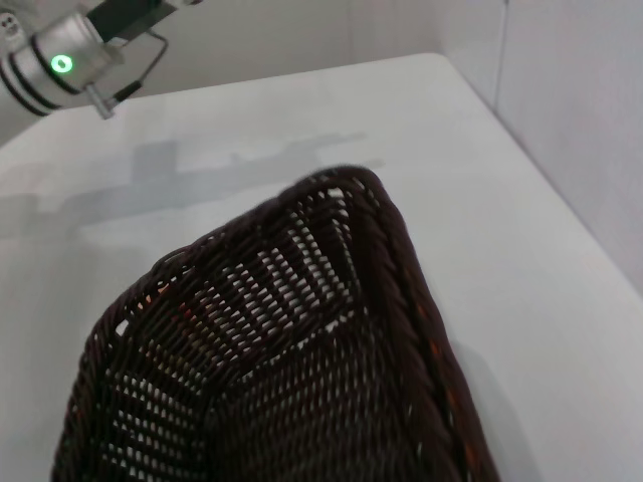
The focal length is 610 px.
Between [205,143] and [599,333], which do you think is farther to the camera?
[205,143]

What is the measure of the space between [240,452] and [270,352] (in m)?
0.076

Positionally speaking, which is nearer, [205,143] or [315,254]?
[315,254]

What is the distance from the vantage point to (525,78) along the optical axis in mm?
599

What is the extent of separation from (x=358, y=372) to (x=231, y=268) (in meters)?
0.112

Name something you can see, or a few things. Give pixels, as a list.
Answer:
- basket [382,260]

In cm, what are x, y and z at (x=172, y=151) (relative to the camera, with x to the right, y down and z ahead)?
(-17.8, -10.5, 69.8)

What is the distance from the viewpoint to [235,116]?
2.454 feet

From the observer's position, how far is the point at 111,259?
1.835ft

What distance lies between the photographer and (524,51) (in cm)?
59.1

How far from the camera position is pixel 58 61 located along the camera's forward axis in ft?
1.615

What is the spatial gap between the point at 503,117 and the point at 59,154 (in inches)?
19.95

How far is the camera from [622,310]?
0.464m

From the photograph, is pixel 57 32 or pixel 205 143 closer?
pixel 57 32

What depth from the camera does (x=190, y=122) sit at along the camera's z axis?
29.40 inches

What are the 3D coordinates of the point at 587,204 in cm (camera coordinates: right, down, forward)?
(22.0, -3.2, 52.1)

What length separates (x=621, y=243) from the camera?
0.480 metres

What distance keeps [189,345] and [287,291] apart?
0.254 feet
